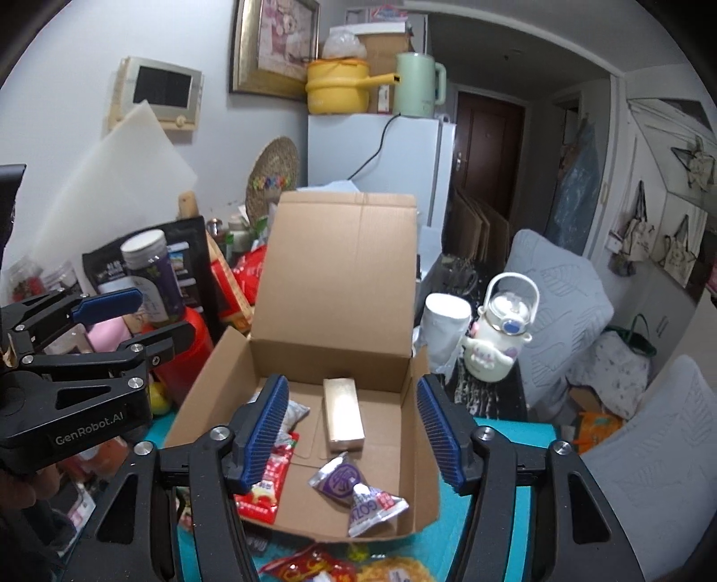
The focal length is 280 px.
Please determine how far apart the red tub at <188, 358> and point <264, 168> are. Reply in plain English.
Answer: Going straight from the red tub at <188, 358> to point <264, 168> covers 446 millimetres.
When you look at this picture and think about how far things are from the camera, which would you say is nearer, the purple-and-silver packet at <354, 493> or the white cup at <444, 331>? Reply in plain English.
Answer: Between the purple-and-silver packet at <354, 493> and the white cup at <444, 331>, the one closer to the camera is the purple-and-silver packet.
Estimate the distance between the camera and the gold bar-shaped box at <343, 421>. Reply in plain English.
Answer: The gold bar-shaped box at <343, 421> has a depth from the camera of 332 millimetres.
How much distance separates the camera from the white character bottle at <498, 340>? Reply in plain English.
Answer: The range from the camera to the white character bottle at <498, 340> is 394 millimetres.
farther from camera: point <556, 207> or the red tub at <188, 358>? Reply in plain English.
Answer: Looking at point <556, 207> and the red tub at <188, 358>, the one further back is point <556, 207>.
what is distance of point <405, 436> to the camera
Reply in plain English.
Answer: From the lens, point <405, 436> is about 324 millimetres away.
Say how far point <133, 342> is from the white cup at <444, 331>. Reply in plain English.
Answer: Going straight from point <133, 342> to the white cup at <444, 331> covers 403 millimetres.
